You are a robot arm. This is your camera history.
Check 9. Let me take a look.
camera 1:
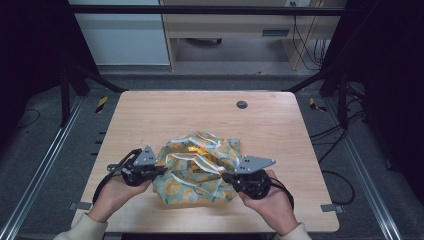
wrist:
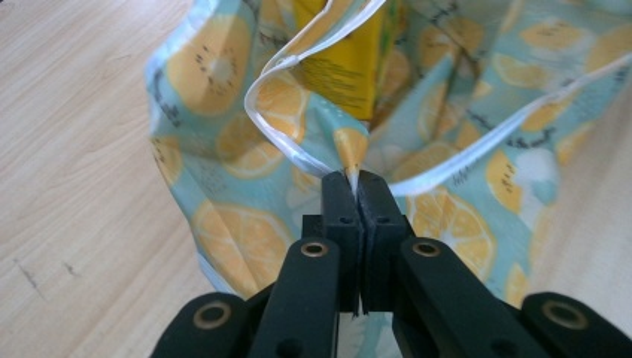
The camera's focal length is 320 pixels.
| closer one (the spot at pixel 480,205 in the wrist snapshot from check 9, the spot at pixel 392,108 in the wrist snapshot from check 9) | The spot at pixel 480,205 in the wrist snapshot from check 9. |
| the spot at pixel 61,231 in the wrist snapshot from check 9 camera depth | 22.3 cm. |
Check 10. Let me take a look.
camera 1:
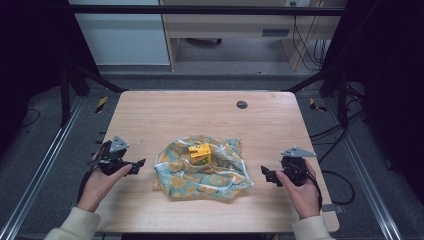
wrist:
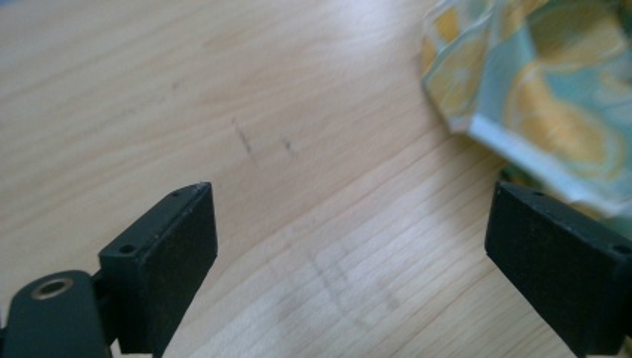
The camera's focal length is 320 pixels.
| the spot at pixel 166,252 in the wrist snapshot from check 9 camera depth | 20.9 cm. |
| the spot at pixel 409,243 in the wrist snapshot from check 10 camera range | 15.5 cm. |
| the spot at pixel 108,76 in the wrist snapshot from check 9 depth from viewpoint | 27.9 cm. |
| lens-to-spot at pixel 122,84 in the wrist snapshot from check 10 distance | 23.4 cm. |
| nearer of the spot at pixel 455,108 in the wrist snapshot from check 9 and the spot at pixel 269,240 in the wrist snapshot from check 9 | The spot at pixel 269,240 in the wrist snapshot from check 9. |
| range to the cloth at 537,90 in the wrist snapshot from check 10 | 14.5 cm. |
